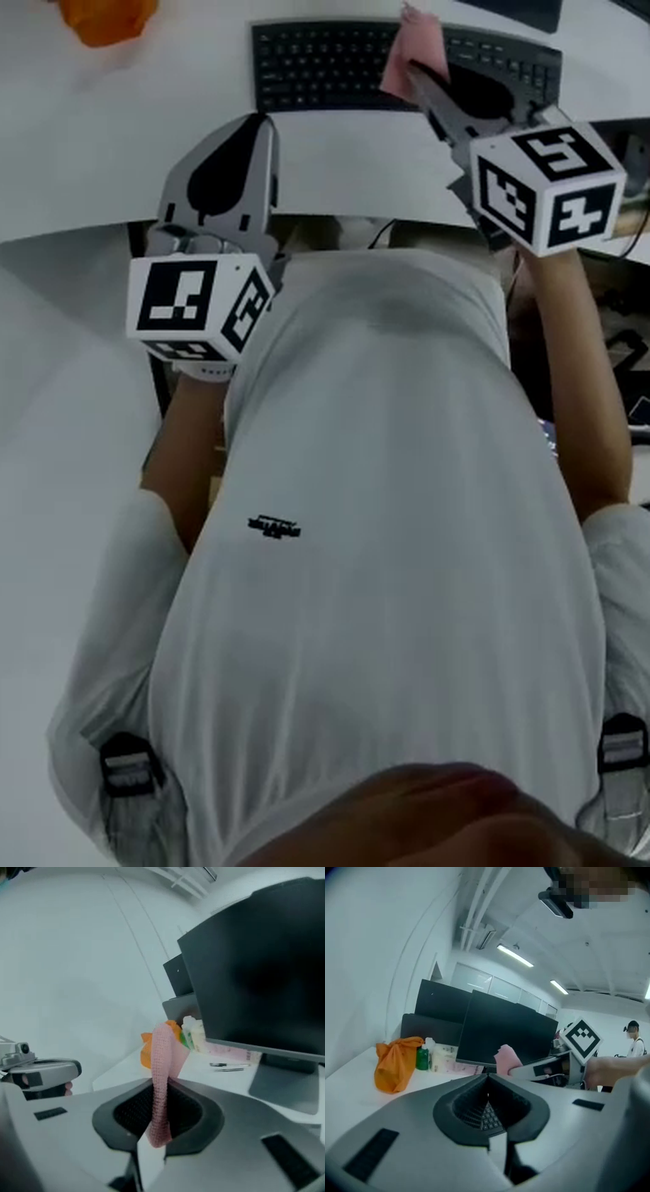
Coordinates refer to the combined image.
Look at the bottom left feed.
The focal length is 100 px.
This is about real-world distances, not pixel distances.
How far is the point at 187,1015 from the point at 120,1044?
50.7 centimetres

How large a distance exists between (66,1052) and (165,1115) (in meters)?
0.71

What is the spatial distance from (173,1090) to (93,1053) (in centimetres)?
69.5

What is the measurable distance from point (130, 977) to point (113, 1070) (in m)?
0.69

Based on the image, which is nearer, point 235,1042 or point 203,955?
point 203,955

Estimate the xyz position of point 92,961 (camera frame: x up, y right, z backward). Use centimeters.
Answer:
(46.7, -48.0, -55.4)

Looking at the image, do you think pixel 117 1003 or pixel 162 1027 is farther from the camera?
pixel 117 1003

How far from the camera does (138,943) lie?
0.76m

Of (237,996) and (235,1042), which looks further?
(235,1042)

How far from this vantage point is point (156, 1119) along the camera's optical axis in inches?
3.43

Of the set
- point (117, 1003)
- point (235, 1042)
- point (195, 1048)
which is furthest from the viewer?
point (117, 1003)

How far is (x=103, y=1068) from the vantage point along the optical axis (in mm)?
634

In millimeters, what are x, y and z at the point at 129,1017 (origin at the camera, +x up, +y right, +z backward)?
(85, -245, -753)

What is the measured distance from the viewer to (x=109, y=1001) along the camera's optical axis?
65.3cm

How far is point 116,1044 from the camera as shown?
2.275ft

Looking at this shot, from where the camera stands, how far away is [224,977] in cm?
19.6

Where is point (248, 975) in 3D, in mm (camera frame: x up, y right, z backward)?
(104, 168, -154)

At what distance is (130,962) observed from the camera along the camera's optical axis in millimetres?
729

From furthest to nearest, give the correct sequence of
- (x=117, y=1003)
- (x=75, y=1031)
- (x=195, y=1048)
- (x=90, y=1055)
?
(x=117, y=1003) > (x=90, y=1055) > (x=75, y=1031) > (x=195, y=1048)

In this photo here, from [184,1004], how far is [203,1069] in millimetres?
298

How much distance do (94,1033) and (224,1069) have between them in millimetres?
726

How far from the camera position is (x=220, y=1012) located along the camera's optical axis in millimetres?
246

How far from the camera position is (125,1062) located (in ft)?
2.11
